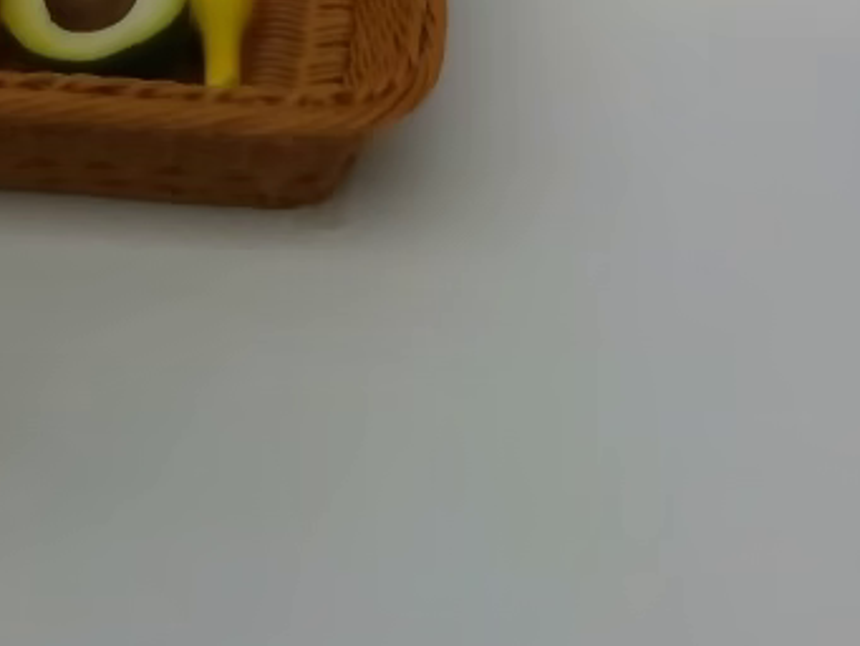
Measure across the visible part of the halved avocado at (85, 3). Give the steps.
Actual span ~ 7.2 cm
Endpoints: (1, 3), (187, 3)
Apparent span = 187 - 1 = 186 px
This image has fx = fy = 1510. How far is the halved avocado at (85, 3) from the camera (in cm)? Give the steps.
Depth = focal length * actual span / apparent span = 1510 * 7.2 / 186 = 58.5 cm
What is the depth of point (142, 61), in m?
0.56
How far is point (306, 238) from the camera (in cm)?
55.4
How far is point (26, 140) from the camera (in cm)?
52.7
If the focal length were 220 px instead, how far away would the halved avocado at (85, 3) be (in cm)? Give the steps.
Depth = focal length * actual span / apparent span = 220 * 7.2 / 186 = 8.5 cm
